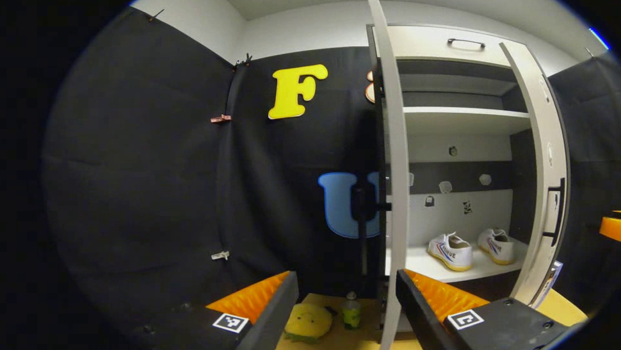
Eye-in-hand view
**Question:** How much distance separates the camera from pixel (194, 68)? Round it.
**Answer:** approx. 73 centimeters

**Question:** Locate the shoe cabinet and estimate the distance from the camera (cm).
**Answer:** (447, 47), 34 centimeters

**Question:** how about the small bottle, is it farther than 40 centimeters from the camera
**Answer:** yes

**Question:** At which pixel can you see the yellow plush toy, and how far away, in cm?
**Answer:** (308, 322), 50 centimeters

